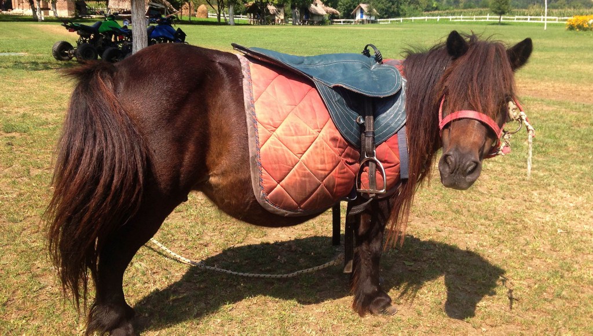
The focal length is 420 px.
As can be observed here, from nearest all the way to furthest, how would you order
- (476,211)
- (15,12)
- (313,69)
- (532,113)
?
(313,69)
(476,211)
(532,113)
(15,12)

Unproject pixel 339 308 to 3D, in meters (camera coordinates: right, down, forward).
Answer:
(0.32, 1.06, 3.17)

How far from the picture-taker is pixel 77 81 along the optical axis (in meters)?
2.34

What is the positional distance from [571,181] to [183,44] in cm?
549

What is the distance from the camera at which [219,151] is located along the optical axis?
2432 millimetres

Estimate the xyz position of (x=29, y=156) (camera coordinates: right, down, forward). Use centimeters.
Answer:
(-339, -14, 534)

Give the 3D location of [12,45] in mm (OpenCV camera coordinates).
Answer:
(-11450, -4937, 16984)

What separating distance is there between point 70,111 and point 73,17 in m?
51.5

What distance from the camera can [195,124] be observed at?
235cm

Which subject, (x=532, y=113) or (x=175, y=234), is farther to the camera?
(x=532, y=113)

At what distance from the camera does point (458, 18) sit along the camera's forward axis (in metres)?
60.2

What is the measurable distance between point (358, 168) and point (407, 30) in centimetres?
3804

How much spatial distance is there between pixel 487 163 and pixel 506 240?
2.41m

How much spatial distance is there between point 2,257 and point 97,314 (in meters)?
1.42

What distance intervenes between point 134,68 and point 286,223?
129cm

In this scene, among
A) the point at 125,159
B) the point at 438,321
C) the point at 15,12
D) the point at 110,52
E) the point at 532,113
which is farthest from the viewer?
the point at 15,12

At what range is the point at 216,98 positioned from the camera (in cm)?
241

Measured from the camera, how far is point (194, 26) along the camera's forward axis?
3809 cm

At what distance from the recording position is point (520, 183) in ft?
18.6

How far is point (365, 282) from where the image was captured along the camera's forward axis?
10.0ft

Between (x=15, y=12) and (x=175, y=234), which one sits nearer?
(x=175, y=234)

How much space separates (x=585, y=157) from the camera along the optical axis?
21.6 feet

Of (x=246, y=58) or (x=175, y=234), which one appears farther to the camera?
(x=175, y=234)
